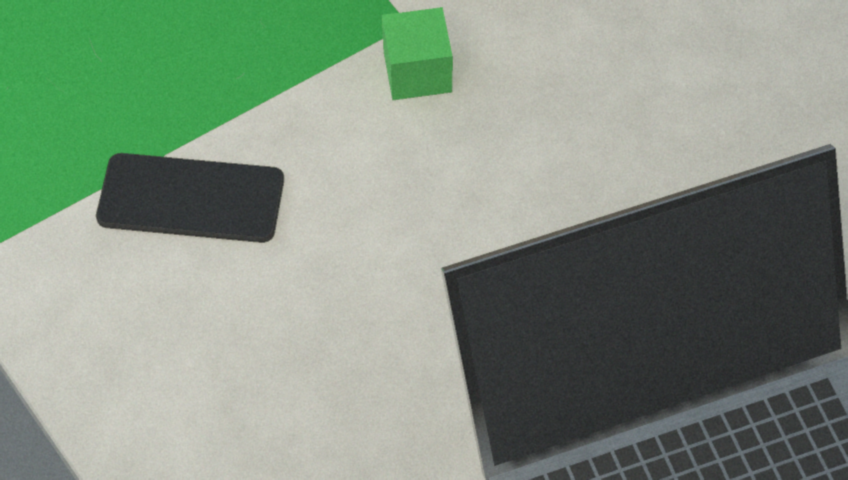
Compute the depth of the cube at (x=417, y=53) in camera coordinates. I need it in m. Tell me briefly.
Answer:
I'd say 1.72 meters.
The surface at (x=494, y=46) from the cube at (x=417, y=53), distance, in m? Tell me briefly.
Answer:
approx 0.10 meters
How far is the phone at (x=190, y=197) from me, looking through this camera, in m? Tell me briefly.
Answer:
1.70 meters from the camera.
